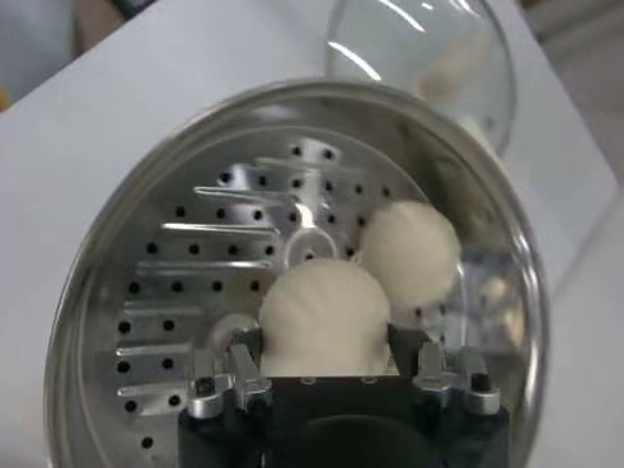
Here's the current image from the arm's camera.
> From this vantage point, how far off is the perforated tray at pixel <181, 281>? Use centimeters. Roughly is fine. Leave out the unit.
26
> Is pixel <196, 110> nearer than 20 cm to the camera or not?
no
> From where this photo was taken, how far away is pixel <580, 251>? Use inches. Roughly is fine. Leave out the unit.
25
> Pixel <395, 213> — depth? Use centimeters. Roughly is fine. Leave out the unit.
30
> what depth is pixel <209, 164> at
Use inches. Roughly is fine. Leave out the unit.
10
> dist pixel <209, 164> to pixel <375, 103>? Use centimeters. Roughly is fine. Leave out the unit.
11
